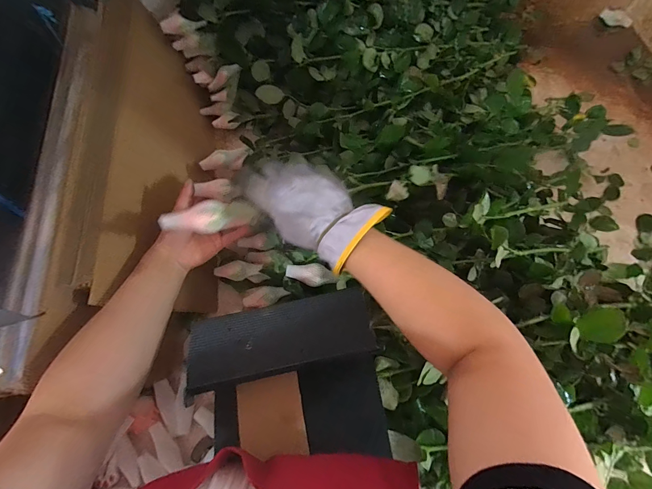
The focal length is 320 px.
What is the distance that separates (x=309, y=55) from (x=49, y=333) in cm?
62.7

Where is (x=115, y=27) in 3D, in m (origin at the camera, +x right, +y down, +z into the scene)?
(-0.385, -0.400, 0.582)

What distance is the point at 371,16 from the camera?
61.1 centimetres

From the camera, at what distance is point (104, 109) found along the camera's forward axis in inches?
21.37

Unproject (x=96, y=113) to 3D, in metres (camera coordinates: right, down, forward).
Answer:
(-0.378, -0.218, 0.529)

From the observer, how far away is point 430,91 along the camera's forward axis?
615 millimetres

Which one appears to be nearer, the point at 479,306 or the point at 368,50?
the point at 479,306

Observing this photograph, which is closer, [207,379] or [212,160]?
[207,379]

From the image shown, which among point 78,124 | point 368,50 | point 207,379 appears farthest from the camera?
point 368,50

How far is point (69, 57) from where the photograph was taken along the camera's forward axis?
529mm

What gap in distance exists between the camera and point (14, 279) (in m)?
0.393

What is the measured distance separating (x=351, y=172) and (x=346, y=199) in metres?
0.170

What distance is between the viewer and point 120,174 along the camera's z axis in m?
0.498

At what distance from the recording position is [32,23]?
470 mm

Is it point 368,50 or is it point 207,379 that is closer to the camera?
point 207,379

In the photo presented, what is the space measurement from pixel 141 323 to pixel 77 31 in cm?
53.2

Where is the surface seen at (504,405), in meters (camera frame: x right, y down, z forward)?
(0.135, 0.121, 0.238)

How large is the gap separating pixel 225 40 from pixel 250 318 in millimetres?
556

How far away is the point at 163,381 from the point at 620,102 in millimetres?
1121

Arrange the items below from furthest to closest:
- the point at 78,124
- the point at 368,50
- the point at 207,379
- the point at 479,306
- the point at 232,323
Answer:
the point at 368,50 → the point at 78,124 → the point at 232,323 → the point at 207,379 → the point at 479,306

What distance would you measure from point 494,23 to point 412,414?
31.51 inches

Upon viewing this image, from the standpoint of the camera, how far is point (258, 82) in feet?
2.094

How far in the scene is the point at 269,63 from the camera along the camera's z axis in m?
0.637
